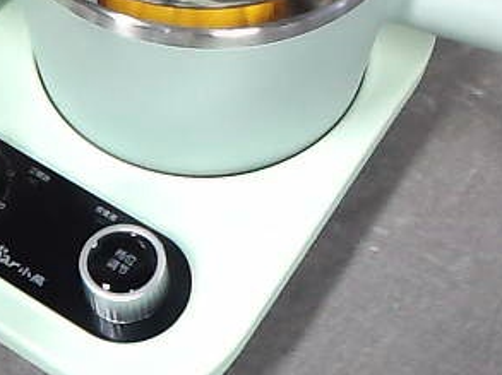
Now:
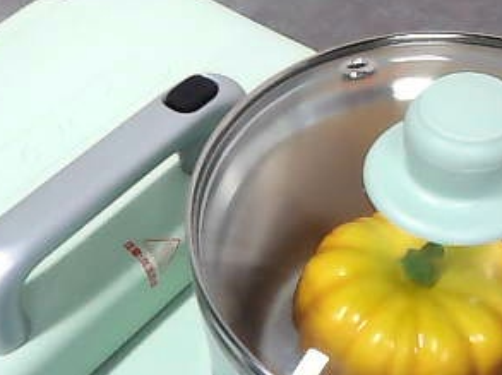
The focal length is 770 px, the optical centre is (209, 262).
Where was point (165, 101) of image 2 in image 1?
out of view
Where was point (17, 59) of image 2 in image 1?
out of view
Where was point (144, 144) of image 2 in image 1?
out of view
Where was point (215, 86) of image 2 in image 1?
out of view
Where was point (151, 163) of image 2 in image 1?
out of view
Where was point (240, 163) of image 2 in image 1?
out of view
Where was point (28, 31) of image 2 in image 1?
out of view
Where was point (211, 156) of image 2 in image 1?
out of view
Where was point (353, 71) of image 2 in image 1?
out of view
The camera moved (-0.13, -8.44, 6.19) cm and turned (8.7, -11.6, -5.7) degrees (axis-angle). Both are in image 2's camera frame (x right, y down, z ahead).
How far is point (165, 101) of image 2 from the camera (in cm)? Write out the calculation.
In image 1: out of view, so can't triangulate
Estimated depth ≈ 29.7 cm
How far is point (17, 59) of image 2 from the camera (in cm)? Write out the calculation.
In image 1: out of view, so can't triangulate
Estimated depth ≈ 38.8 cm
